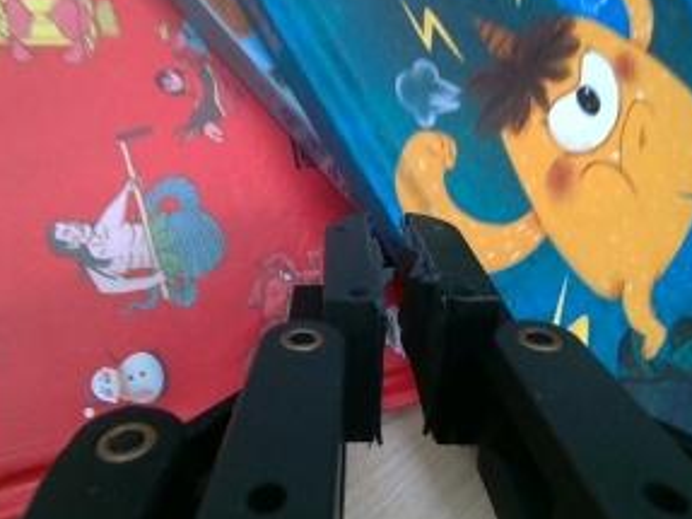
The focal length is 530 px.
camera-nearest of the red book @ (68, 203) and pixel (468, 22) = the red book @ (68, 203)
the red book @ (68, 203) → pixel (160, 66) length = 4 centimeters
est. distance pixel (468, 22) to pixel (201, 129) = 7 centimeters
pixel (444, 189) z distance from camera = 12 centimeters
